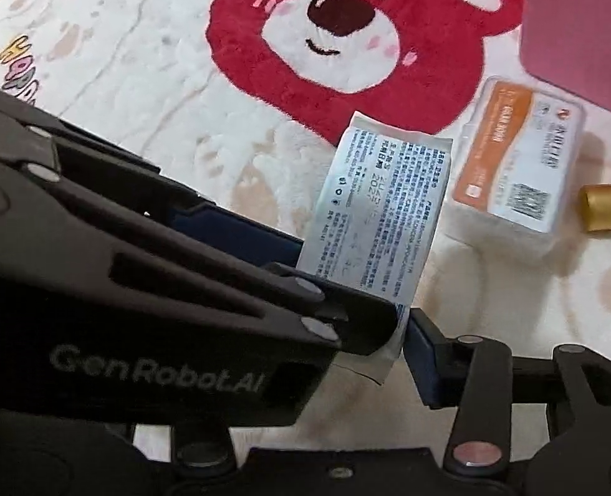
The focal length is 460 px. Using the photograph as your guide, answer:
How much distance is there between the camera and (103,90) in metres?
0.323

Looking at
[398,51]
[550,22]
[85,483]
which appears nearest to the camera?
[85,483]

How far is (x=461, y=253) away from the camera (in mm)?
217

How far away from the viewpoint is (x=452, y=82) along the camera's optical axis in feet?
0.848

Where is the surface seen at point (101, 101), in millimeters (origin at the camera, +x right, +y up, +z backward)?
(-156, 108, -316)

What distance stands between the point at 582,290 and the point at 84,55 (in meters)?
0.413

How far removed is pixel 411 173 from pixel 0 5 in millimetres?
613

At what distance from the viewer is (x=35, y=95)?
13.44 inches

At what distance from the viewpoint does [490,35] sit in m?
0.267

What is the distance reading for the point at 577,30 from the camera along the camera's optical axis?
19.0 centimetres

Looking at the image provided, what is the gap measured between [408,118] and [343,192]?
0.146 metres

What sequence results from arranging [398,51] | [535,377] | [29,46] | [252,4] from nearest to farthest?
[535,377] < [398,51] < [252,4] < [29,46]

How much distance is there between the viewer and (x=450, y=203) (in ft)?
0.665

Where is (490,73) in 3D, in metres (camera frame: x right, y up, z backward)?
(0.114, 0.107, -0.256)

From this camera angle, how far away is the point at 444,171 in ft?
0.412

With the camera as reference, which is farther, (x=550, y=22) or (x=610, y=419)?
(x=550, y=22)

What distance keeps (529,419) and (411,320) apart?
10.0cm

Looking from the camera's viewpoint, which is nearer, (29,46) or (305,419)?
(305,419)

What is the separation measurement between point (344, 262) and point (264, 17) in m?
0.264

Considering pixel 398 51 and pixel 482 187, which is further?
pixel 398 51

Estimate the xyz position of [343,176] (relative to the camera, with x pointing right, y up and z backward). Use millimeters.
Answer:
(11, 20, -131)

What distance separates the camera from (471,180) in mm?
201

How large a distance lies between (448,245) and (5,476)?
0.207 metres
